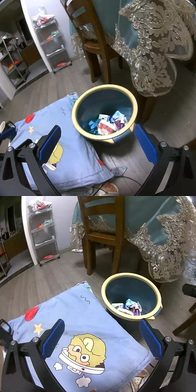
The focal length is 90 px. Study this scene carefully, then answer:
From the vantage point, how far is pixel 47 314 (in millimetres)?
333

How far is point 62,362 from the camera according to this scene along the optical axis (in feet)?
0.693

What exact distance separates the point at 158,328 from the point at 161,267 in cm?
39.8

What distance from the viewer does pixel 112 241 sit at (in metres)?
0.493

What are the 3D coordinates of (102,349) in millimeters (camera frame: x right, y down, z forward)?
(12, 167, 241)

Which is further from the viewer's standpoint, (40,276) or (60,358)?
(40,276)

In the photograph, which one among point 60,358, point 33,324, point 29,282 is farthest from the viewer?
point 29,282

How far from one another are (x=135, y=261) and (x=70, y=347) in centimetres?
113.5

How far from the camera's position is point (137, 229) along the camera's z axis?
0.352 meters

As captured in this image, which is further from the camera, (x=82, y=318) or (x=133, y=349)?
(x=82, y=318)

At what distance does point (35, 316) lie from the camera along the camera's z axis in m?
0.322

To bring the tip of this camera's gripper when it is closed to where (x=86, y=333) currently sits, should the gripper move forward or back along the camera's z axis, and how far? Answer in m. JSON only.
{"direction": "forward", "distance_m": 0.147}

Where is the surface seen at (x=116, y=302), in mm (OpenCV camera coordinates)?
(113, 52, 551)

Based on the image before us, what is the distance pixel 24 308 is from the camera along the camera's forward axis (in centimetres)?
64.2

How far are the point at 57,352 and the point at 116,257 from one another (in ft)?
1.873

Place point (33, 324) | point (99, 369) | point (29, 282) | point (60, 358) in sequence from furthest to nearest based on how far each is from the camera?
1. point (29, 282)
2. point (33, 324)
3. point (60, 358)
4. point (99, 369)

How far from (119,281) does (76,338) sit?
333 mm

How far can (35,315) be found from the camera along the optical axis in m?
0.324

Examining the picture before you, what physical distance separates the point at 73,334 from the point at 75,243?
0.804 m

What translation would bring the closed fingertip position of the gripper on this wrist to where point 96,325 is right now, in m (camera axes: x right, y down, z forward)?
(-0.009, 0.070, 0.164)

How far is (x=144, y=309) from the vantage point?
468 mm

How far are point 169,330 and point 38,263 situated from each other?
1811 mm

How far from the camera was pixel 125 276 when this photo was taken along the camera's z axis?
0.449 m

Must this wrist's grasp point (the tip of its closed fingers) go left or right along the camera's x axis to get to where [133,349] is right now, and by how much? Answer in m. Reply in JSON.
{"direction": "right", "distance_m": 0.100}

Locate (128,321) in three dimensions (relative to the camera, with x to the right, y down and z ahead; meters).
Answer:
(0.123, 0.114, 0.350)

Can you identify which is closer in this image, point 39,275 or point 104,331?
point 104,331

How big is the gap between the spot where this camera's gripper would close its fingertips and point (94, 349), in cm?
17.4
